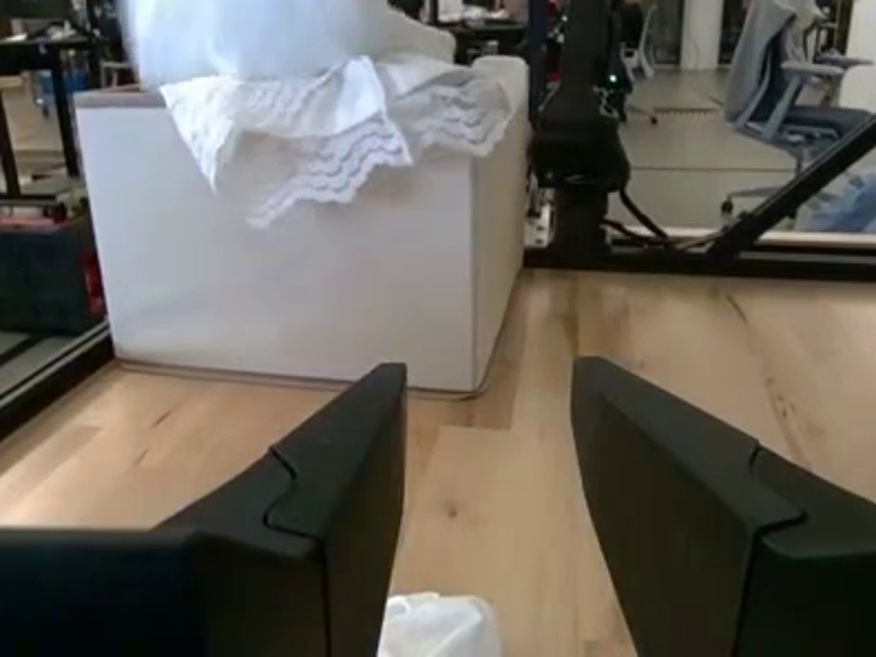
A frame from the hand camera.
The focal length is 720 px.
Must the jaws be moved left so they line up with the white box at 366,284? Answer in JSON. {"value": true}
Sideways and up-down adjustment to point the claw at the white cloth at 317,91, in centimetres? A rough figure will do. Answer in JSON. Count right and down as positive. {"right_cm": -8, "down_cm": 0}
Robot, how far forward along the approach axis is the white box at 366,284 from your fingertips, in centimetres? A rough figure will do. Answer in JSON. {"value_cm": 36}
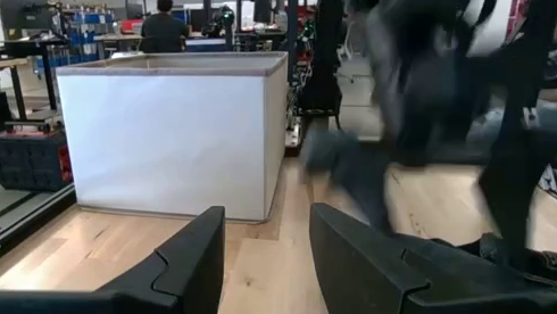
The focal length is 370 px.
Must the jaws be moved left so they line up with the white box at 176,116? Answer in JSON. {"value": true}
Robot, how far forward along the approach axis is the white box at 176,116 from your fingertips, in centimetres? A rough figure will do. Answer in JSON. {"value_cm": 37}
